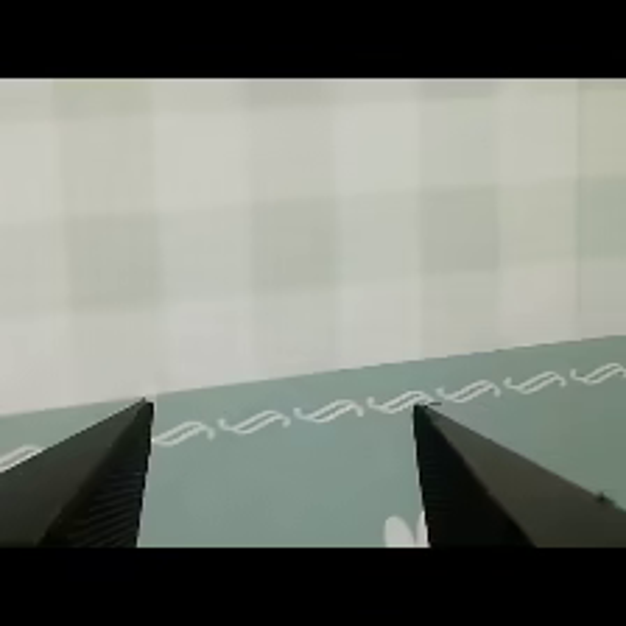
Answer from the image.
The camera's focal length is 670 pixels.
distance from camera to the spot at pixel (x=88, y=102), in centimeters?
roughly 27.3cm
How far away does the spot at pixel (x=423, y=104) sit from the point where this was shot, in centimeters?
roughly 29.9cm
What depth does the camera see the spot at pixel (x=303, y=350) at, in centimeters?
roughly 30.4cm
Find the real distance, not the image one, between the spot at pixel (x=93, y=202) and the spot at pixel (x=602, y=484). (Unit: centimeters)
roughly 28.3cm
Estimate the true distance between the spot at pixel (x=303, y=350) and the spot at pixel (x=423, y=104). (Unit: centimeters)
roughly 12.2cm
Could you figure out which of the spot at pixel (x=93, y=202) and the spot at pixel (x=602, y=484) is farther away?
the spot at pixel (x=602, y=484)
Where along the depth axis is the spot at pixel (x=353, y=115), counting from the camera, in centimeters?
roughly 29.4cm
